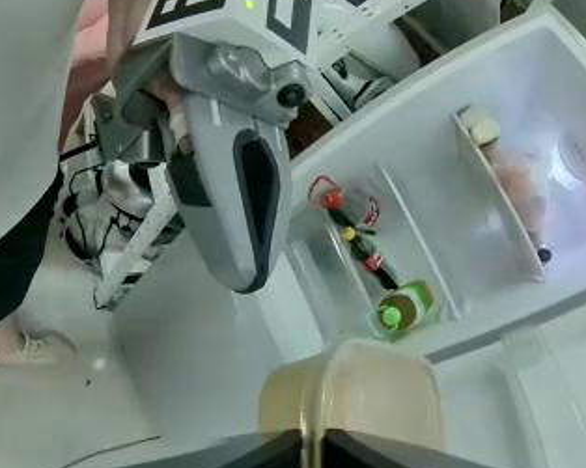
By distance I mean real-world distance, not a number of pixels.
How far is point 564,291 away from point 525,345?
16.0 centimetres

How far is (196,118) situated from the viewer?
0.134 metres

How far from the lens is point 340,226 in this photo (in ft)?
2.234

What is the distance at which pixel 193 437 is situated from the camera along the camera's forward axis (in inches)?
27.79

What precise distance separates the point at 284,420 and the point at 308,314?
0.596 metres

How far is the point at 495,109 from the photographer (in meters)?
0.570

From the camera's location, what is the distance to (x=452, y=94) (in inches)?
19.58

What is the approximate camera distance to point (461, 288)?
2.457ft

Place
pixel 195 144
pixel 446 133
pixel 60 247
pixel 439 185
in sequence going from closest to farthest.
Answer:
pixel 195 144 → pixel 446 133 → pixel 439 185 → pixel 60 247

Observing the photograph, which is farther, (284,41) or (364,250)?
(364,250)

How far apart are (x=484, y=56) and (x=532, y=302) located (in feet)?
1.443

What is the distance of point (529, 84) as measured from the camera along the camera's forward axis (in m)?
0.499

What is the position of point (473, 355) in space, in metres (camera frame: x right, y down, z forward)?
(0.240, 0.154, 0.306)

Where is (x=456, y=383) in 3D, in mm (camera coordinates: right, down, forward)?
(208, 184, 288)

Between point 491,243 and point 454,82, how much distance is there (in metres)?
0.484

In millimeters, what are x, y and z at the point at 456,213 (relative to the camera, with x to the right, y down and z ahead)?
(488, -77, 780)

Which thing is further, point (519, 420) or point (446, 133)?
point (446, 133)

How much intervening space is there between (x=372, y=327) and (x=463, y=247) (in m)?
0.425

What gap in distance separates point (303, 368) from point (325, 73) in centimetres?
68.0

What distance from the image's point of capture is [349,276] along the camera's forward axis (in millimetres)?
653

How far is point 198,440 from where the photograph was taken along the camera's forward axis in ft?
2.268

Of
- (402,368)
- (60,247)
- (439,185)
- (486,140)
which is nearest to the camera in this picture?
(402,368)
